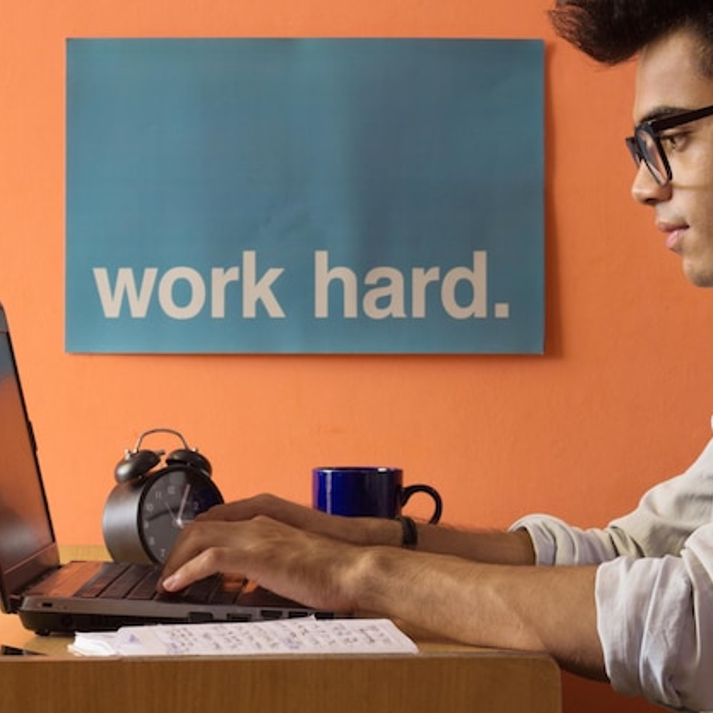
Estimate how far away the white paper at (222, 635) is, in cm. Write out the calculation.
Endpoints: (74, 639), (407, 635)
Actual span ≈ 24.3 cm
Span in the image = √((407 − 74)² + (639 − 635)²) = 333 px
Focal length ≈ 1340 px
Distance from the camera = focal length × actual span / span in the image = 1340 × 24.3 / 333 = 97.8 cm
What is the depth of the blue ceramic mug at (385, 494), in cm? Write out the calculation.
Endpoints: (311, 488), (441, 498)
Actual span ≈ 16.5 cm
Span in the image = √((441 − 311)² + (498 − 488)²) = 130 px
Distance from the camera = focal length × actual span / span in the image = 1340 × 16.5 / 130 = 170.1 cm
